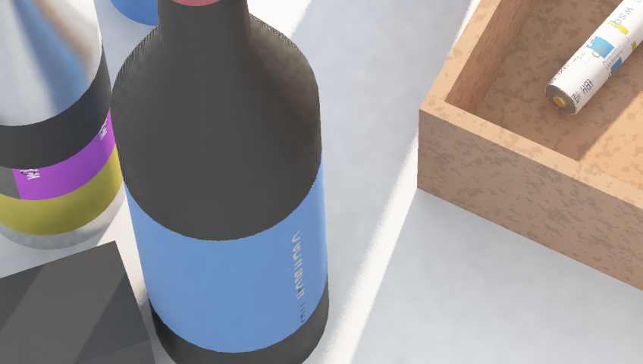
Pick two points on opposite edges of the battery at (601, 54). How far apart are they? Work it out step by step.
True size ≈ 1.8 cm
Endpoints: (586, 41), (616, 68)
Apparent size = √((616 − 586)² + (68 − 41)²) = 40 px
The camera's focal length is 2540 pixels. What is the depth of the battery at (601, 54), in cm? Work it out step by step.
Depth = focal length × true size / apparent size = 2540 × 1.8 / 40 = 114.3 cm
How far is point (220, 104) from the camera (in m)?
0.874
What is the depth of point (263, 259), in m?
0.958
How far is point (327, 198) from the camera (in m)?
1.108
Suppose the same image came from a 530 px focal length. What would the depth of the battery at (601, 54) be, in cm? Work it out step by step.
Depth = focal length × true size / apparent size = 530 × 1.8 / 40 = 23.9 cm
